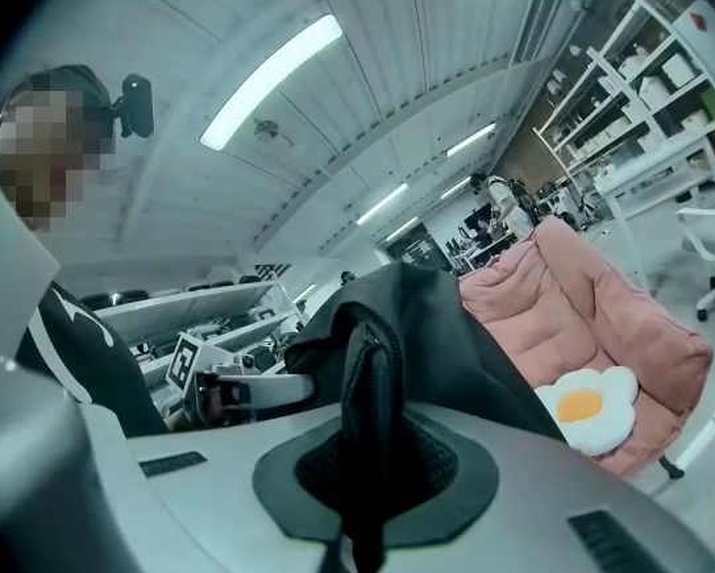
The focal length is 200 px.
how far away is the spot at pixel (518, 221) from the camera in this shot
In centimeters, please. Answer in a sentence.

From the viewpoint of this photo, the spot at pixel (518, 221) is 186.5 cm away.

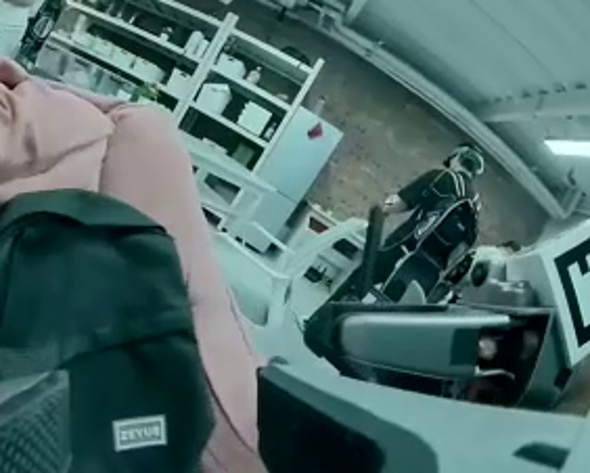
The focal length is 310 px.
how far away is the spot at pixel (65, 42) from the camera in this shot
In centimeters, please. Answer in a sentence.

From the viewpoint of this photo, the spot at pixel (65, 42) is 252.8 cm away.

